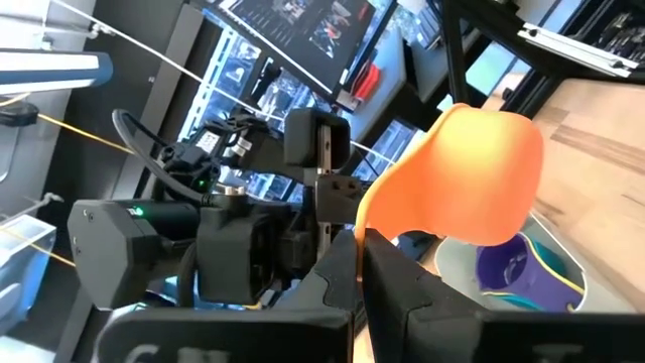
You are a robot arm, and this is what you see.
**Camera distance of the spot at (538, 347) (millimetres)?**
36 millimetres

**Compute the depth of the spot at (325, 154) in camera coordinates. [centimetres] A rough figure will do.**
23 centimetres

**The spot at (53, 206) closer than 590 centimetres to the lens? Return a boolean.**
true

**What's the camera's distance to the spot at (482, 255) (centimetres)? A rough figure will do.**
41 centimetres

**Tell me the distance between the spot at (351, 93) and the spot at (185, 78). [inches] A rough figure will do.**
95 inches

